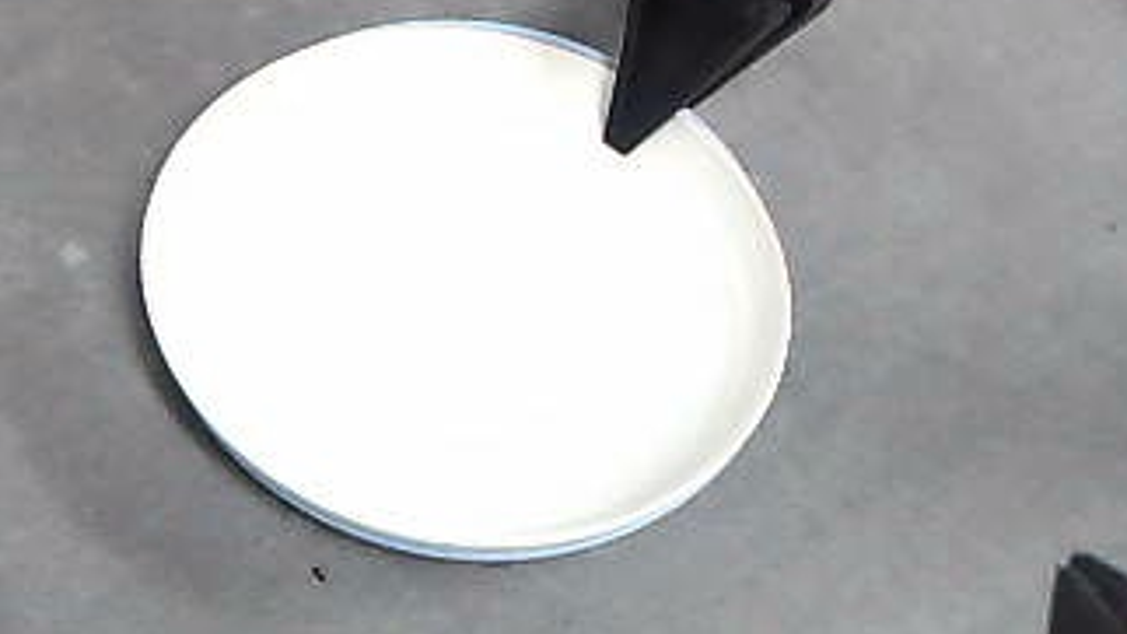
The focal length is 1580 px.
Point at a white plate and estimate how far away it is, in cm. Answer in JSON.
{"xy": [488, 334], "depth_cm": 51.2}
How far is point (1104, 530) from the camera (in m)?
0.504
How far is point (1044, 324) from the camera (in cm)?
55.0
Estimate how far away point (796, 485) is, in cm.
49.8
